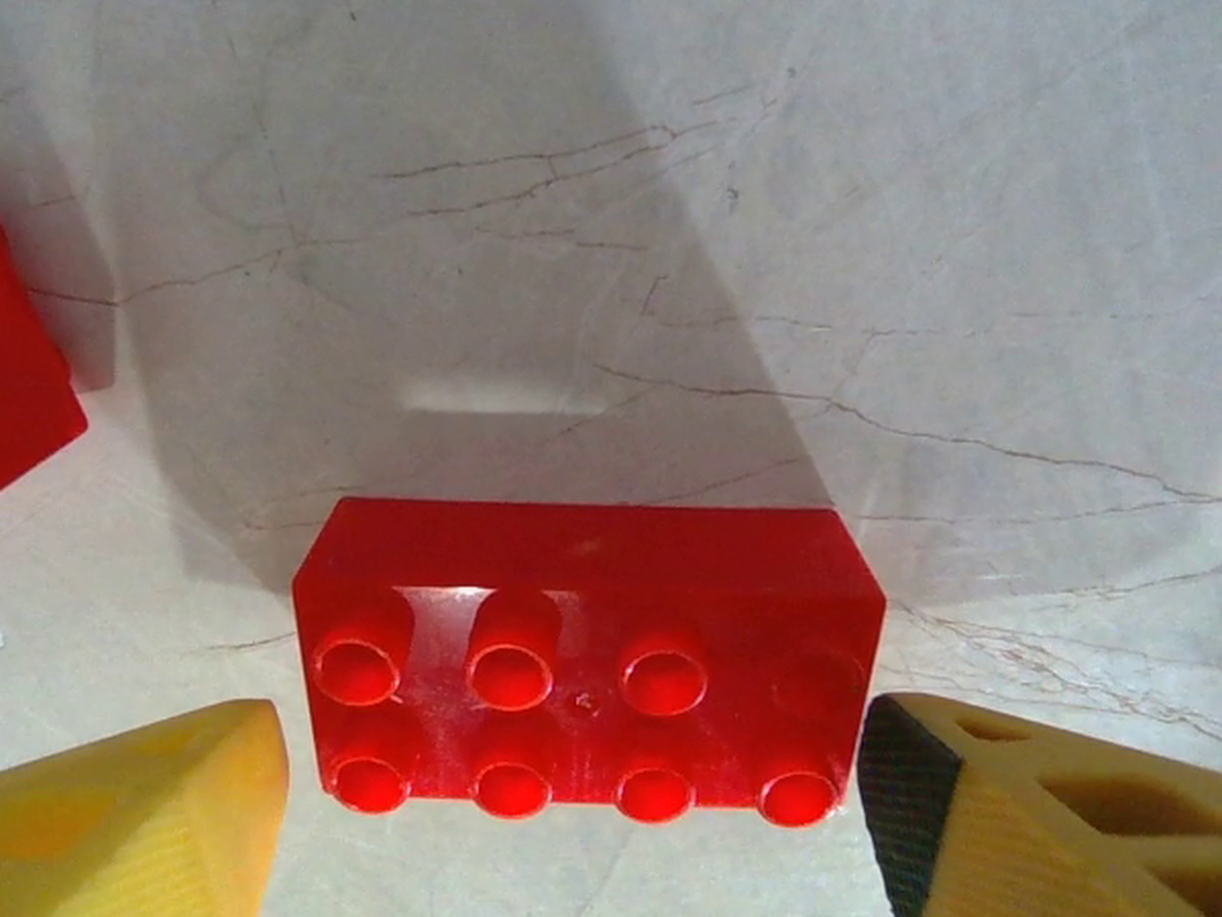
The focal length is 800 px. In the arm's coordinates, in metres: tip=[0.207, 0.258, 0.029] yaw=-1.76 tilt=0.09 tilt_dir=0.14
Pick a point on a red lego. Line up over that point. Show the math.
Red lego: at (518, 659)
Spot straight below the gripper: (573, 740)
Gap right in the image ≈ -0.006 m
Gap up in the image ≈ 0.014 m
Image right, in the arm's axes = (cos(yaw), sin(yaw)) = (cos(-1.76), sin(-1.76)) = (-0.188, -0.982)
Image up, in the arm's axes = (-sin(yaw), cos(yaw)) = (0.982, -0.188)
Move = gap right × image right + gap up × image up = -0.006 × (-0.188, -0.982) + 0.014 × (0.982, -0.188) = (0.015, 0.003) m
New position = tip + move = (0.207, 0.258) + (0.015, 0.003) = (0.222, 0.261) m
Distance to move = √(0.015² + 0.003²) = 0.015 m
Lined up before moving (within 0.02 m)? 0.015 < 0.02, so yes
